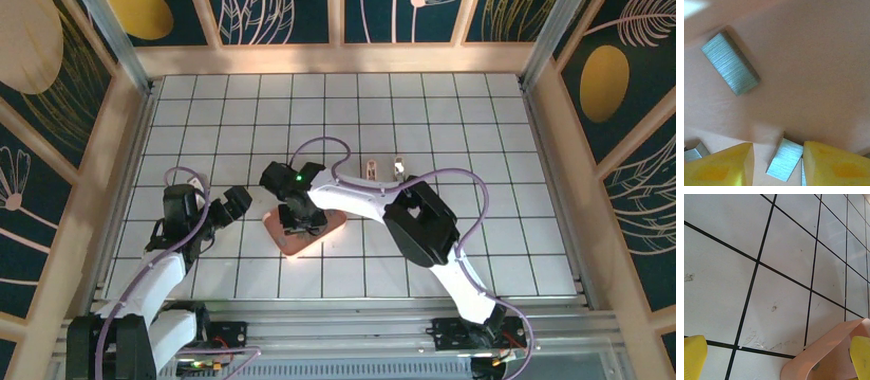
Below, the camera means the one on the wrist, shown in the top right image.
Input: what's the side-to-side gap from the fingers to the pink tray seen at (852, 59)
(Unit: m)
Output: right by 0.029 meters
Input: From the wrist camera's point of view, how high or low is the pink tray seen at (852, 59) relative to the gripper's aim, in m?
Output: up by 0.046 meters
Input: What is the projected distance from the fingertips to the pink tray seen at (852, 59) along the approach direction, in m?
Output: 0.005 meters
